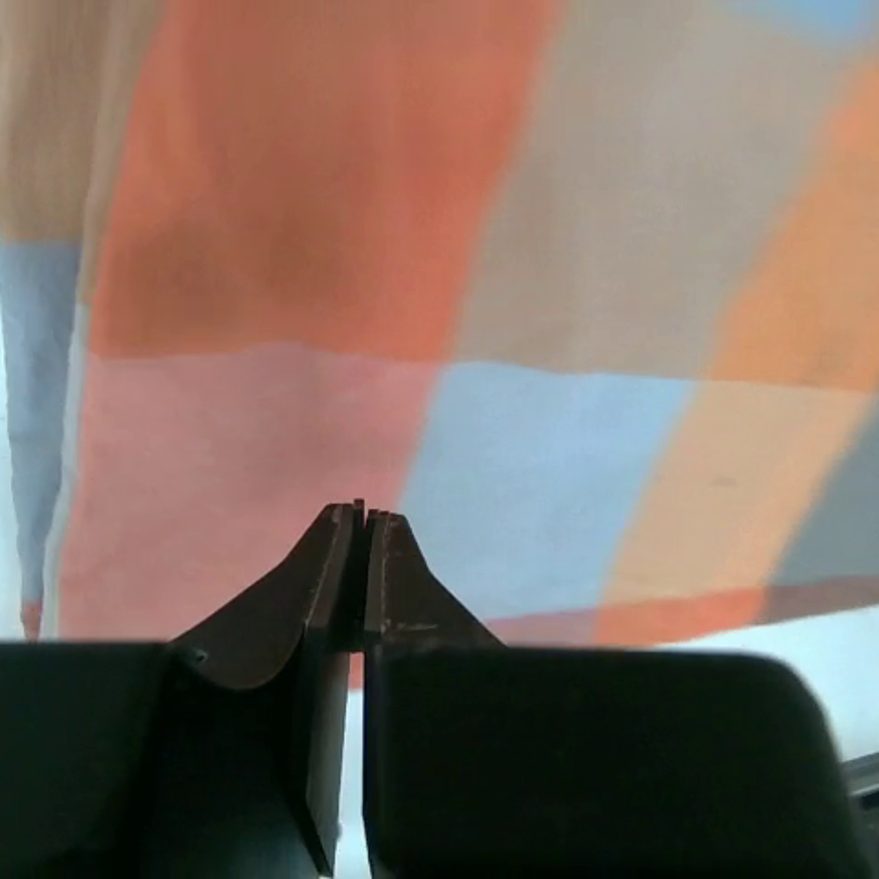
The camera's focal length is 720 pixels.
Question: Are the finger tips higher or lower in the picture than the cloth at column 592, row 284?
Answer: Lower.

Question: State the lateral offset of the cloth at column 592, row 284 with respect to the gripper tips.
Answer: 2.5 inches to the right.

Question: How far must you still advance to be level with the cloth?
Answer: 3.4 inches.

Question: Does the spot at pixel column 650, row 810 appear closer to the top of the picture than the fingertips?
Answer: No.

